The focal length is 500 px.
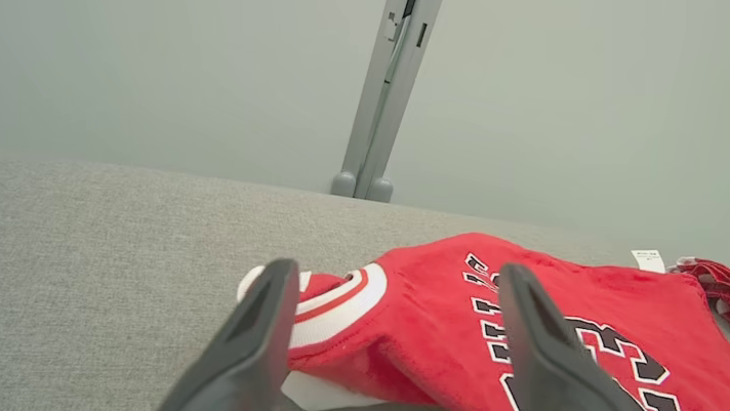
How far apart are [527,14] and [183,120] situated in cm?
55.8

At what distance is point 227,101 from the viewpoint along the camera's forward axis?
767 millimetres

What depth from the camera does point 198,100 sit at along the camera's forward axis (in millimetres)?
755

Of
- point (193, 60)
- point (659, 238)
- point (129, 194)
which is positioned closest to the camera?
point (129, 194)

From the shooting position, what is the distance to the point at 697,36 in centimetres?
89.3

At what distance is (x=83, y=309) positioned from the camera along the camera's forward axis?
0.841 feet

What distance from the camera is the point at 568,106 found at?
903 millimetres

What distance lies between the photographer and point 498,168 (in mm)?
932

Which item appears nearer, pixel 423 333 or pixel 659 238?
pixel 423 333

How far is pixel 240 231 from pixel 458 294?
6.59 inches

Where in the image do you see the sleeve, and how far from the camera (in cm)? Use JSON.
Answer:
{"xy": [341, 294], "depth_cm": 23.0}

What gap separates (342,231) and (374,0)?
467mm

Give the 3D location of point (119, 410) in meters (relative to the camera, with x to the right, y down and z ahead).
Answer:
(-0.107, 0.089, 0.212)

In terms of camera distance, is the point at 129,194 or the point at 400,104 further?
the point at 400,104

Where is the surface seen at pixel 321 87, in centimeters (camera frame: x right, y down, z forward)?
(-6.6, -18.1, 78.9)

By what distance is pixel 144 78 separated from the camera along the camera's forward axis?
0.723 m

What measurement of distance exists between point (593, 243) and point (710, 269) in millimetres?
120

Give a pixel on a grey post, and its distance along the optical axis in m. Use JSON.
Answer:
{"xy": [393, 53], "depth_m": 0.794}

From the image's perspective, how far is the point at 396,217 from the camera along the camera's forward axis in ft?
1.549
